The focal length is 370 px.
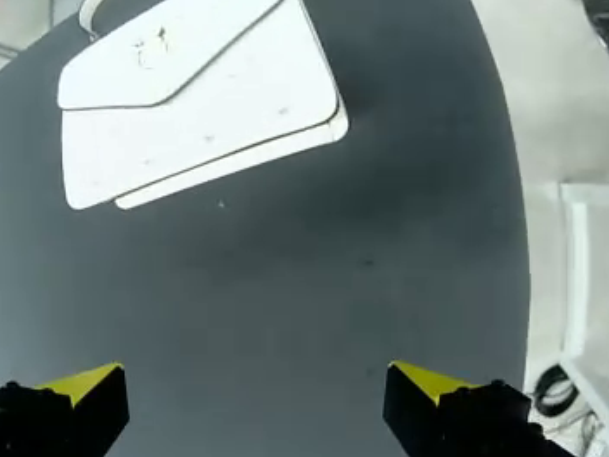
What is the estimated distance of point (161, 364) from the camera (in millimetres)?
296

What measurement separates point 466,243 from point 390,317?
0.074 m

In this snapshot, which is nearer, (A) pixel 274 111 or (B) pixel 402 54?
(A) pixel 274 111

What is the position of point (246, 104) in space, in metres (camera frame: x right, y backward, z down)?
(-0.031, -0.192, -0.068)

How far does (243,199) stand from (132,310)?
0.149m

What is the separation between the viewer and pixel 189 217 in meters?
0.274

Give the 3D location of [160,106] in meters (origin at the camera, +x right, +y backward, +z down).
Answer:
(-0.087, -0.204, -0.076)

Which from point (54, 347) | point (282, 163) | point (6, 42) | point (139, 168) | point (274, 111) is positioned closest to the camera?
point (274, 111)

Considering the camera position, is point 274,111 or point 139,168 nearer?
point 274,111

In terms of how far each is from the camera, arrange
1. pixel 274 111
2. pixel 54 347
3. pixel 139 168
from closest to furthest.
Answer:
pixel 274 111 → pixel 139 168 → pixel 54 347

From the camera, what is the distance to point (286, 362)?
26.9 centimetres

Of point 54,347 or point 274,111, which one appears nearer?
point 274,111

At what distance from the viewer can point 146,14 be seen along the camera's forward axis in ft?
0.669

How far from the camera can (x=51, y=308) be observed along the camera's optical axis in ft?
1.065

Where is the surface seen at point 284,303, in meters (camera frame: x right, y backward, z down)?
(-0.014, -0.265, 0.055)

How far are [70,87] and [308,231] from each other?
0.689 ft

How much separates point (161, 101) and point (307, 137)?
0.096m

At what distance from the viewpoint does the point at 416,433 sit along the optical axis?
3.38 inches

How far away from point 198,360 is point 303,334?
0.098 metres

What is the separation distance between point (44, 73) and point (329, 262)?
0.354 m

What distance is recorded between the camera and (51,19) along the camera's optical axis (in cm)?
101.0

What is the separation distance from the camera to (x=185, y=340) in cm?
28.7

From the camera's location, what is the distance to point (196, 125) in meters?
0.200
